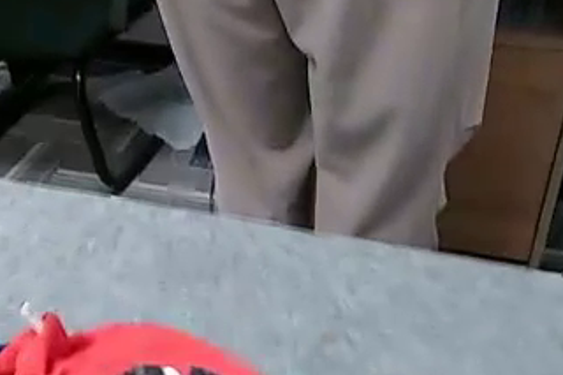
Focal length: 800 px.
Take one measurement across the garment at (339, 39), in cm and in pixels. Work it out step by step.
True size ~ 31.0 cm
Edges: (171, 39), (491, 39)
Size in the image = 491 - 171 = 320 px
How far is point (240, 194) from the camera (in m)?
0.912
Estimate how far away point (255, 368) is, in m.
0.479
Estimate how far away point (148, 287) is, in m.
0.544
